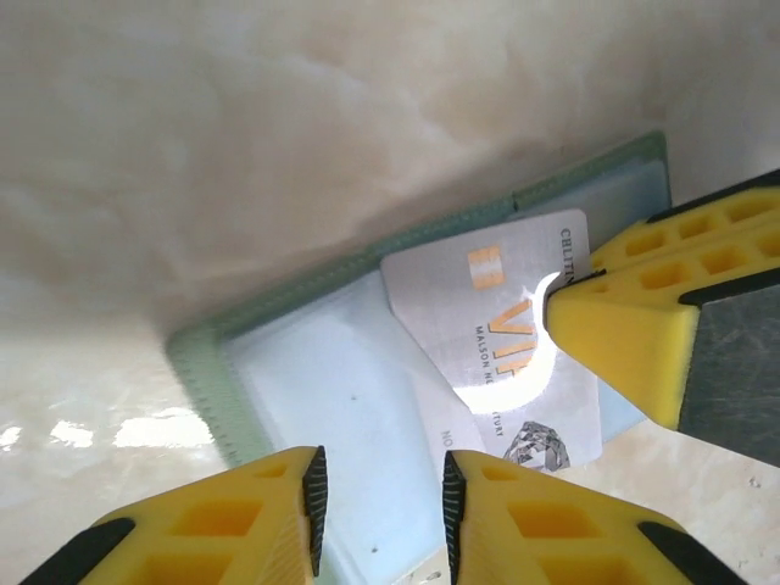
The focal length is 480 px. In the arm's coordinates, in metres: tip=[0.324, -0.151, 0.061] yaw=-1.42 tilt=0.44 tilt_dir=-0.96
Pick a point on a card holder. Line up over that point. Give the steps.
Card holder: at (307, 365)
Going straight down, the gripper lands at: (321, 376)
Gap right in the image: about -0.004 m
Gap up in the image: about 0.004 m
Image right, in the arm's axes = (cos(yaw), sin(yaw)) = (cos(-1.42), sin(-1.42)) = (0.150, -0.989)
Image up, in the arm's axes = (-sin(yaw), cos(yaw)) = (0.989, 0.150)
Move = gap right * image right + gap up * image up = -0.004 * (0.150, -0.989) + 0.004 * (0.989, 0.150) = (0.003, 0.005) m
Goal = tip + move = (0.324, -0.151) + (0.003, 0.005) = (0.327, -0.146) m
Distance to move = sqrt(0.003^2 + 0.005^2) = 0.006 m
Lined up to begin with (within 0.02 m)? 0.006 < 0.02, so yes
